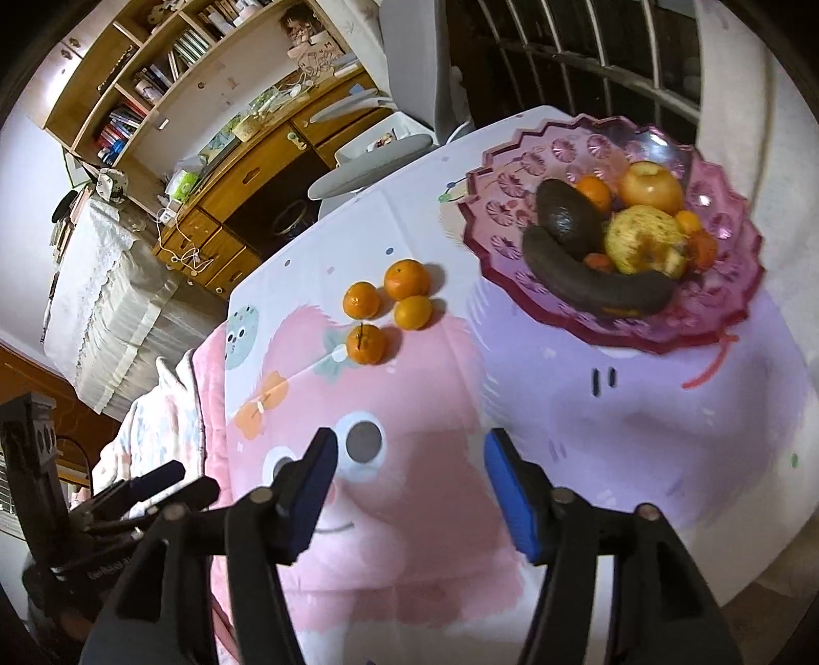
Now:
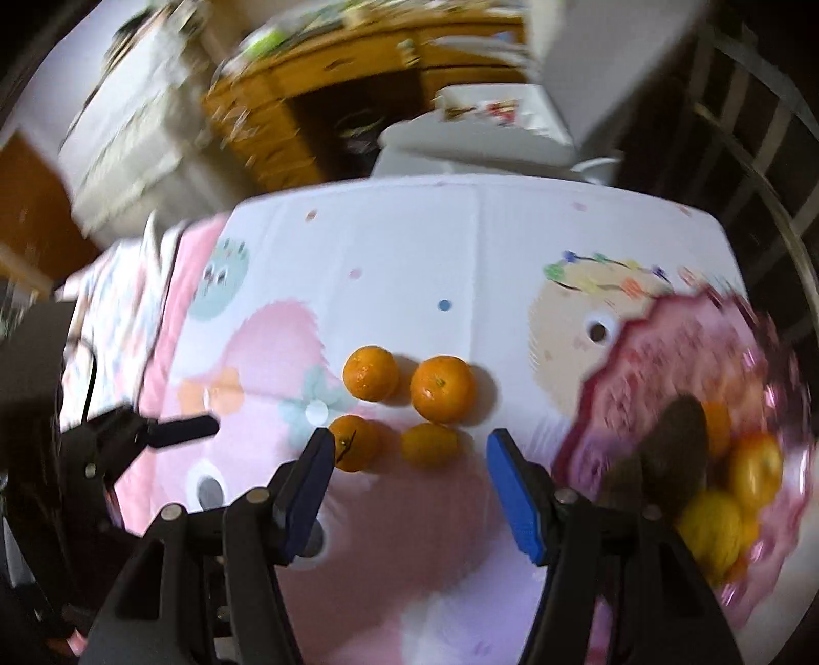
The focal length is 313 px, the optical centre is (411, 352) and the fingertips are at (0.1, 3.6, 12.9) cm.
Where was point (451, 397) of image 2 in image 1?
[408, 273]
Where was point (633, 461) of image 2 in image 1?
[541, 233]
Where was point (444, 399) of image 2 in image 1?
[404, 277]
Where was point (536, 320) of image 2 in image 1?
[446, 223]
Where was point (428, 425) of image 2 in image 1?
[407, 300]
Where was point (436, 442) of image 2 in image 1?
[417, 303]
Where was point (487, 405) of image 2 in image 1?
[439, 278]
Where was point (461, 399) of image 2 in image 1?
[415, 272]
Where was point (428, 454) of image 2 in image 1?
[416, 314]
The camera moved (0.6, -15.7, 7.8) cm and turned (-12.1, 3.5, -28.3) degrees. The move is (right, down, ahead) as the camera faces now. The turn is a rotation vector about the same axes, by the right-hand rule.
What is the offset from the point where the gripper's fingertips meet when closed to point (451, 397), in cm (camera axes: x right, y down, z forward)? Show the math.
Match in image 1: (408, 273)
Lens distortion: small
With the camera's turn undone = (408, 273) rotated by (12.1, -3.5, 28.3) degrees = (446, 205)
Parallax in y = 205 - 397 = -192 px
Pixels from centre = 205 - 352 = -147 px
Depth = (focal length * move down - pixels from centre * move ahead) / parallax = (313 * (-15.7) - (-147) * 7.8) / (-192) = (-4914.1 - (-1146.6)) / (-192) = -3767.5 / (-192) = 19.6 cm
Right of the camera = (x - centre x) * depth / focal length = (451 - 411) * 19.6 / 313 = 2.5 cm
Down from the camera = (y - centre y) * depth / focal length = (397 - 352) * 19.6 / 313 = 2.8 cm
From the fingertips = (right, down, depth) - fingertips = (2.5, 2.8, 19.6) - (0.1, 3.6, 12.9) = (2.4, -0.8, 6.7) cm
Between the fingers? no
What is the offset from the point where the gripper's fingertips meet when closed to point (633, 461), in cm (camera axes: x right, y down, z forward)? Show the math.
Match in image 1: (541, 233)
Lens distortion: too large to triangulate
Depth ~ 14.2 cm
Right of the camera ~ 13.1 cm
Down from the camera ~ 6.4 cm
From the fingertips = (right, down, depth) - fingertips = (13.1, 6.4, 14.2) - (0.1, 3.6, 12.9) = (13.0, 2.8, 1.3) cm
Between the fingers? no
